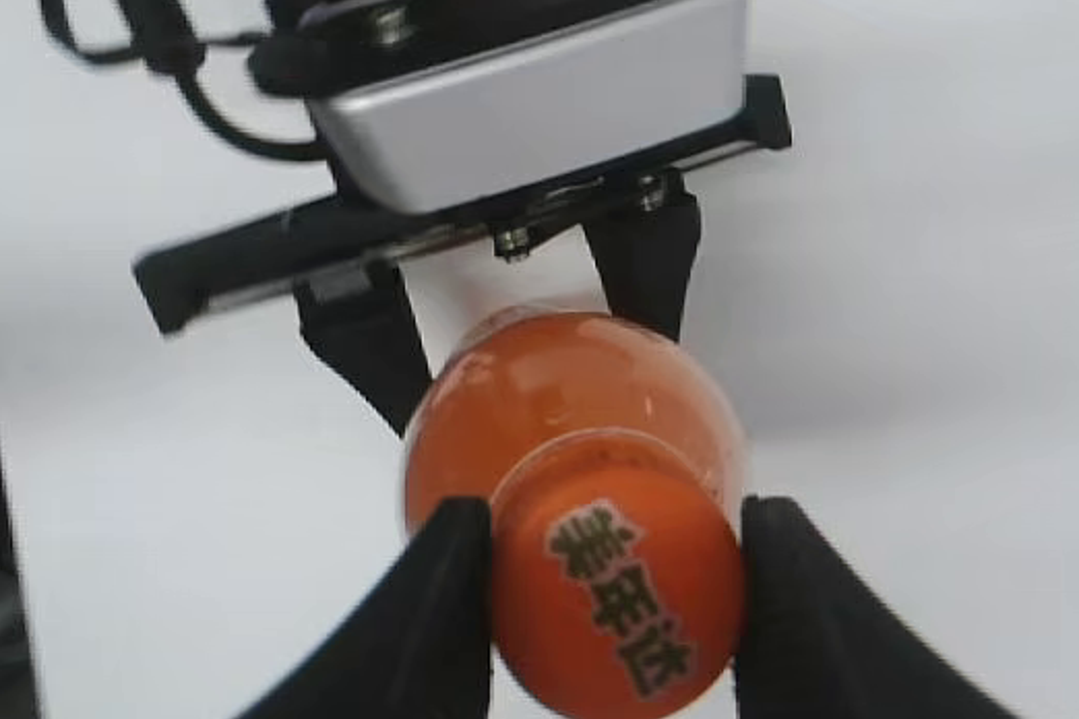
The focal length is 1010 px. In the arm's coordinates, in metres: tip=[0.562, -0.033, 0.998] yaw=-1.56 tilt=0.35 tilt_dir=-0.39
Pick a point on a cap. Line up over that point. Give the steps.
Cap: pixel (619, 610)
Spot straight below the gripper: (619, 579)
Error right in the picture ~ -0.002 m
Error up in the picture ~ 0.001 m
Picture right, in the arm's axes = (cos(yaw), sin(yaw)) = (cos(-1.56), sin(-1.56)) = (0.011, -1.000)
Picture up, in the arm's axes = (-sin(yaw), cos(yaw)) = (1.000, 0.011)
Move = error right * picture right + error up * picture up = -0.002 * (0.011, -1.000) + 0.001 * (1.000, 0.011) = (0.001, 0.002) m
Goal = tip + move = (0.562, -0.033) + (0.001, 0.002) = (0.563, -0.031) m
Length of the move = sqrt(0.001**2 + 0.002**2) = 0.002 m
Already lined up (within 0.02 m)? 0.002 < 0.02, so yes
